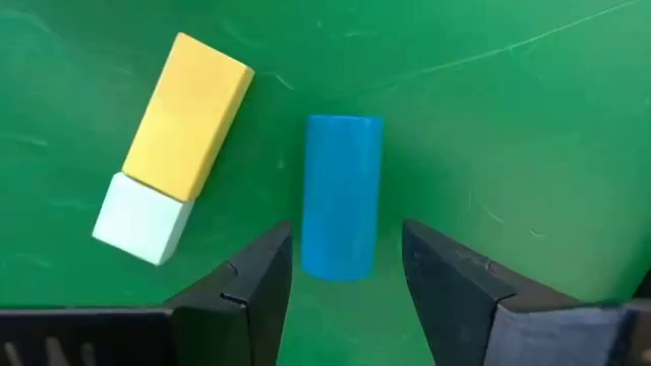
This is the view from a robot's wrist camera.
Is the blue block at x=344, y=137 wider than 1 centimetre in width?
yes
Is the blue block at x=344, y=137 sitting left or right of the yellow block at x=204, y=80 in the photo?
right
To head to the blue block at x=344, y=137, should the yellow block at x=204, y=80 move down or up in the image?
down
